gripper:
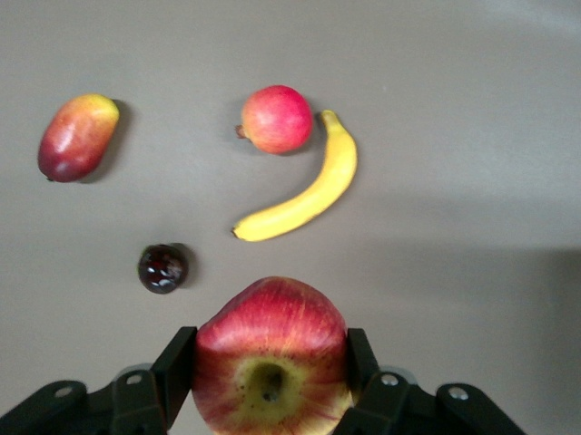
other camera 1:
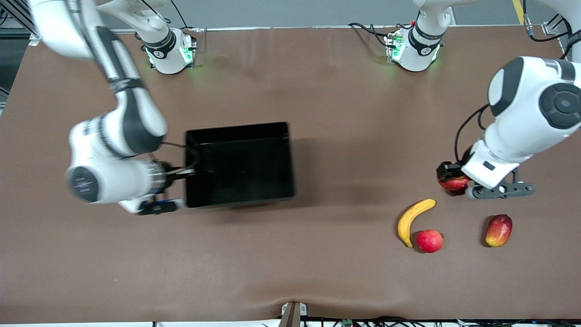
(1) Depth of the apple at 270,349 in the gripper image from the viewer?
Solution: Approximately 12.8 centimeters
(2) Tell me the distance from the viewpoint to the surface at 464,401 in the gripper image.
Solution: Approximately 9.9 centimeters
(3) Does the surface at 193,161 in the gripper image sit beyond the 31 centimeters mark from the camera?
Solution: Yes
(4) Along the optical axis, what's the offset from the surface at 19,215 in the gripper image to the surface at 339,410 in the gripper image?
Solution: Approximately -34.0 centimeters
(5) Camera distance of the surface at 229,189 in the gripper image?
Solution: Approximately 45.4 centimeters
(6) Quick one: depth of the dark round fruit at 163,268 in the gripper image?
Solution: Approximately 42.0 centimeters
